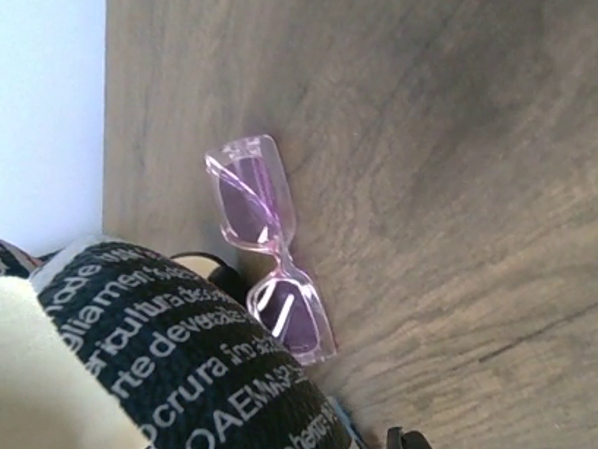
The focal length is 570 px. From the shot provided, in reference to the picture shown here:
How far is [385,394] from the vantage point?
1.060 ft

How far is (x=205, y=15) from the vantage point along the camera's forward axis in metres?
0.360

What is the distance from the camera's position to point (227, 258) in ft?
1.550

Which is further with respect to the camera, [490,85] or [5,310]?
[490,85]

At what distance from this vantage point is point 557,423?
21.3 cm

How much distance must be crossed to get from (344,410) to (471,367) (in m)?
0.151

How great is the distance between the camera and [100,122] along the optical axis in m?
0.691

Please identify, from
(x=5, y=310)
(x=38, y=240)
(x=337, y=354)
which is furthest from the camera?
(x=38, y=240)

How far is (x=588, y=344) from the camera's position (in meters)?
0.188

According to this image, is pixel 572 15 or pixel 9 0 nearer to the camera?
pixel 572 15

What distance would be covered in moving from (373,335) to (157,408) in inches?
10.26

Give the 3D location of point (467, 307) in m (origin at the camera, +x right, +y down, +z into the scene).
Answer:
(0.072, 0.036, 0.238)

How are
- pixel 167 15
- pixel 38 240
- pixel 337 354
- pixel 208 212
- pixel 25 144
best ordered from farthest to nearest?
1. pixel 38 240
2. pixel 25 144
3. pixel 208 212
4. pixel 167 15
5. pixel 337 354

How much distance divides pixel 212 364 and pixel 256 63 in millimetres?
280

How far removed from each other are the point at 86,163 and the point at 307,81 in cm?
53.4

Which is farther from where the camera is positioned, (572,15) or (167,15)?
(167,15)

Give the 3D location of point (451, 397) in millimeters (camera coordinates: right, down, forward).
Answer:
(74, 84, 268)

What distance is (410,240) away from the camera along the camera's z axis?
25.7 cm

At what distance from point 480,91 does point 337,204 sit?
0.118 m

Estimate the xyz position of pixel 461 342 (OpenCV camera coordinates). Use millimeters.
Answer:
(73, 53, 249)

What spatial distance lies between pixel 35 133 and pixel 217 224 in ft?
1.013

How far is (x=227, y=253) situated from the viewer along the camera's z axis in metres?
0.469

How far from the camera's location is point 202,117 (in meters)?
0.419
